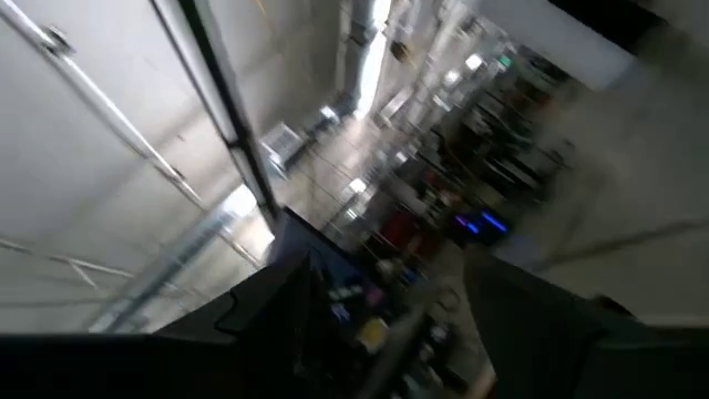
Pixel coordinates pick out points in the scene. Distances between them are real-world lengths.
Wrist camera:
As the crow flies, the point at (80, 133) to the point at (145, 81) is 0.5 m.
Between the point at (132, 74) and the point at (89, 37), the distance is 0.3 m.
Comparing the point at (80, 133) with the point at (557, 85), the nearer to the camera is the point at (80, 133).
The point at (36, 298) lies at a distance from the point at (224, 91) of about 2.4 m.
Along the camera's viewing axis, the point at (36, 298) is 2.8 m out.
The point at (132, 74) sits 2.4 m from the camera.
